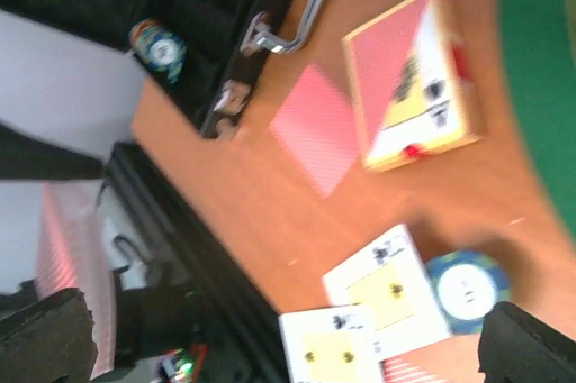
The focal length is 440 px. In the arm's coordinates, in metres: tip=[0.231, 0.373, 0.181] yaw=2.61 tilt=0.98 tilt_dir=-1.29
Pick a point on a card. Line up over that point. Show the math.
Card: at (335, 371)
Where the gripper would land: (553, 277)
Offset right in the image ≈ -0.135 m
Offset up in the image ≈ -0.070 m
Image right, in the arm's axes = (cos(yaw), sin(yaw)) = (cos(2.61), sin(2.61)) = (-0.862, 0.507)
Image up, in the arm's axes = (-sin(yaw), cos(yaw)) = (-0.507, -0.862)
Move = offset right × image right + offset up × image up = -0.135 × (-0.862, 0.507) + (-0.070) × (-0.507, -0.862) = (0.152, -0.008) m
Target = tip + move = (0.231, 0.373) + (0.152, -0.008) = (0.383, 0.365) m
Length of the move = √(0.152² + (-0.008)²) = 0.152 m
Lined up to begin with (within 0.02 m)? 0.152 ≥ 0.02, so no
